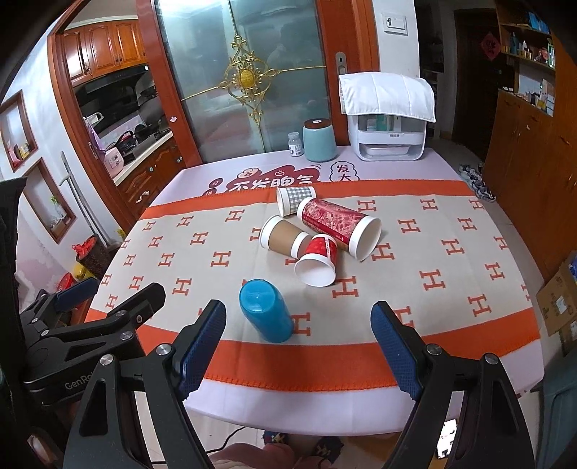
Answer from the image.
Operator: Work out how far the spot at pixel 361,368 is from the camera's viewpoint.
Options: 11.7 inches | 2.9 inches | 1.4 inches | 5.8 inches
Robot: 11.7 inches
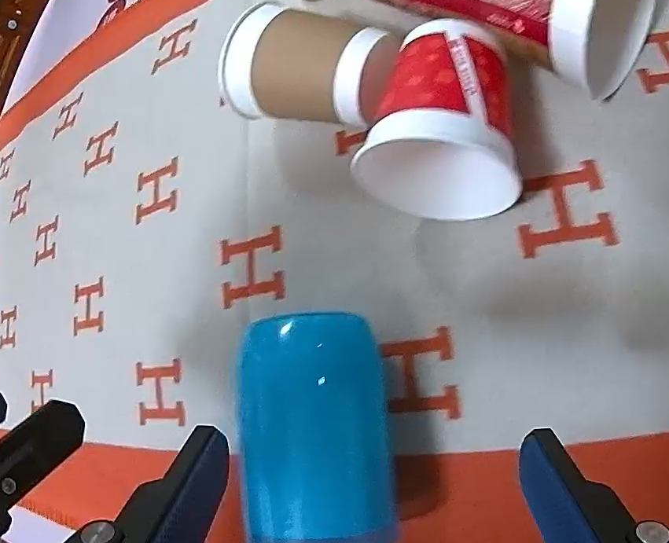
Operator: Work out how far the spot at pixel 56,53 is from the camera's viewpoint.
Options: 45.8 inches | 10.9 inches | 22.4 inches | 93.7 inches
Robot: 22.4 inches
